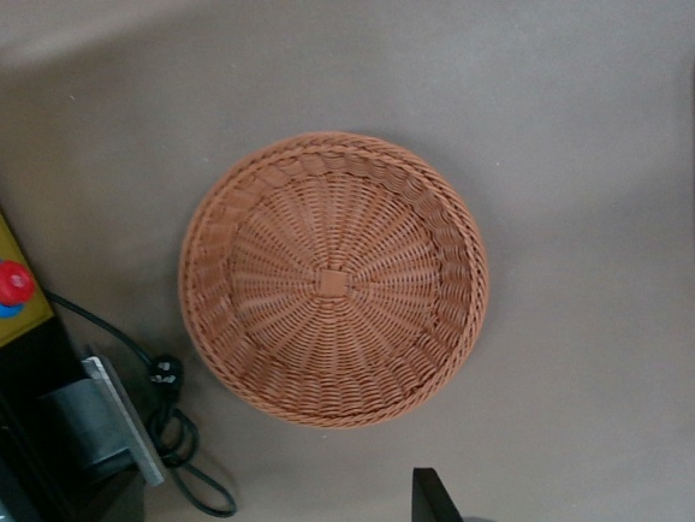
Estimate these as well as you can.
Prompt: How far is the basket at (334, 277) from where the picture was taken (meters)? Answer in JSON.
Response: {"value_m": 0.482}

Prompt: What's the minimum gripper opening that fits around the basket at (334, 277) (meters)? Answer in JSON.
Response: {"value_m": 0.292}

